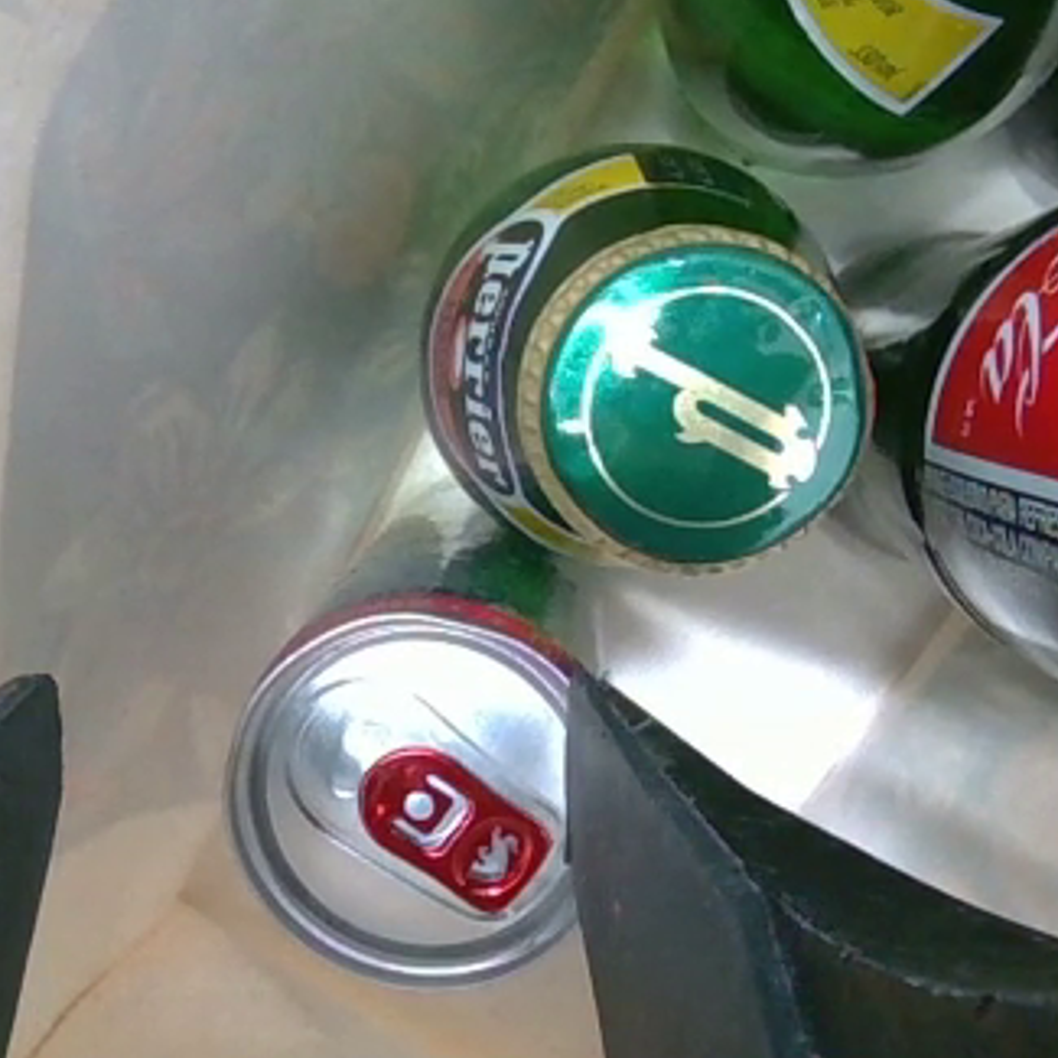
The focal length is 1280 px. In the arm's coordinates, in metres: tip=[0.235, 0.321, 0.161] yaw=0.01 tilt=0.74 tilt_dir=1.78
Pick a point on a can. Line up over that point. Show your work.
Can: pixel (395, 789)
Where the gripper would land: (330, 680)
Gap right in the picture ≈ 0.009 m
Gap up in the picture ≈ -0.014 m
Picture right, in the arm's axes = (cos(yaw), sin(yaw)) = (cos(0.01), sin(0.01)) = (1.000, 0.010)
Picture up, in the arm's axes = (-sin(yaw), cos(yaw)) = (-0.010, 1.000)
Move = gap right × picture right + gap up × picture up = 0.009 × (1.000, 0.010) + (-0.014) × (-0.010, 1.000) = (0.009, -0.014) m
Target = tip + move = (0.235, 0.321) + (0.009, -0.014) = (0.244, 0.307) m
Distance to move = √(0.009² + (-0.014)²) = 0.017 m
Lined up before the move (within 0.02 m)? 0.017 < 0.02, so yes
